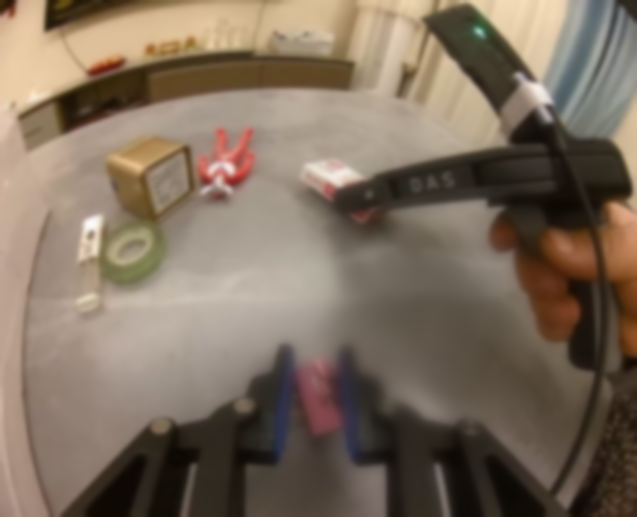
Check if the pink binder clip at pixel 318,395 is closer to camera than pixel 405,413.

no

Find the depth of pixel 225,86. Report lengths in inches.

44.8 inches

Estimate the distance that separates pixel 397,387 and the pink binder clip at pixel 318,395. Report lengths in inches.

1.8 inches

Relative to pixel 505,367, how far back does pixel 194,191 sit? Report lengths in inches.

2.1 inches

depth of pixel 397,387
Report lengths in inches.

5.0 inches

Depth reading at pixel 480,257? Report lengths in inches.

8.4 inches

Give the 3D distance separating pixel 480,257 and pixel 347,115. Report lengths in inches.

11.9 inches

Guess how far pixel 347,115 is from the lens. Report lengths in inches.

15.5 inches

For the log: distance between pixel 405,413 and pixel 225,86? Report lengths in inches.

59.0 inches

